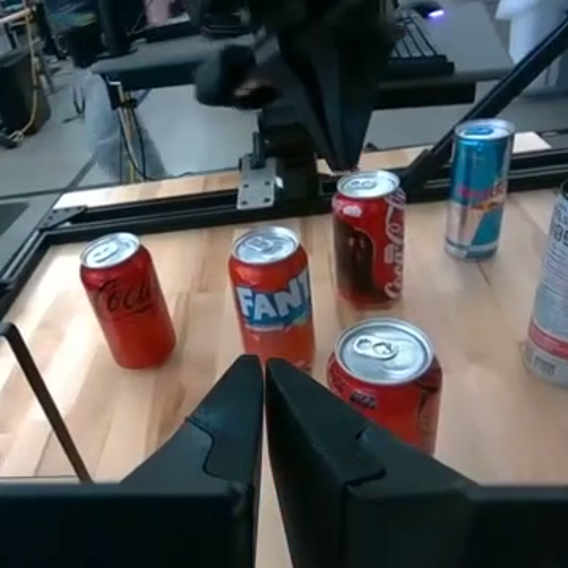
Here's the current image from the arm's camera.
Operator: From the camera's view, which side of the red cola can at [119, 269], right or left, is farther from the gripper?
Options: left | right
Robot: left
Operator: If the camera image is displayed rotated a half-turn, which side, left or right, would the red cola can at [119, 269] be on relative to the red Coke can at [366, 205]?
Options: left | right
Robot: right
